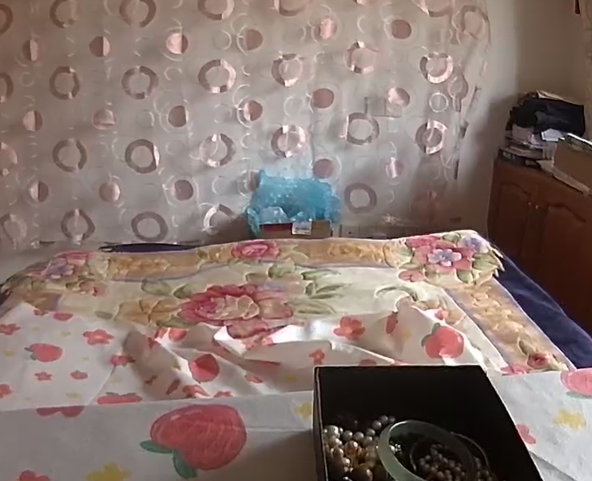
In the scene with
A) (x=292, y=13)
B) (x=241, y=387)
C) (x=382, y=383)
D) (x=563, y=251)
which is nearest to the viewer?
(x=382, y=383)

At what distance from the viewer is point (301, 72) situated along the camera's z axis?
6.631ft

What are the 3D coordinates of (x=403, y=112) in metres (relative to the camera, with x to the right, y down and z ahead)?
(0.459, -0.584, 2.103)

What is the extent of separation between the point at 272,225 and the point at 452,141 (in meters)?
0.920

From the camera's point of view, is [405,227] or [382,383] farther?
[405,227]

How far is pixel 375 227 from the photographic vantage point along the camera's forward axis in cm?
224.3

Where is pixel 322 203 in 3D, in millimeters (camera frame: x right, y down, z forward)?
(111, -161, 2103)

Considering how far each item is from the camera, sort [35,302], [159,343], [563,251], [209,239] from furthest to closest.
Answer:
[209,239], [563,251], [35,302], [159,343]

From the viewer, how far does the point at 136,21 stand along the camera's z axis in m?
1.828

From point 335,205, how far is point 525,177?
85.8 cm

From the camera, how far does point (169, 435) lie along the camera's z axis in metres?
0.347

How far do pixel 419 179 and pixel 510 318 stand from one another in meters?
1.180

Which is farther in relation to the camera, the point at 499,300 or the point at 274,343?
the point at 499,300

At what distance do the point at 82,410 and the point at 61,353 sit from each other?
0.608 metres

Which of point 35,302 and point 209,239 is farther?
point 209,239

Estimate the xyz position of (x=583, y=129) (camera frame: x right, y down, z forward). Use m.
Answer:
(1.279, -0.587, 1.946)

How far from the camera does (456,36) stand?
2018mm

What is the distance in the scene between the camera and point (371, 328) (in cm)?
102.6

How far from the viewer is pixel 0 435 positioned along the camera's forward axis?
13.23 inches

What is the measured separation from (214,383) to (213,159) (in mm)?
1388

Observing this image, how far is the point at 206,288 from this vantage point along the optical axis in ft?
4.150

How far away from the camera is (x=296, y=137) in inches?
83.66

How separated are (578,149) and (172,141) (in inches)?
63.60
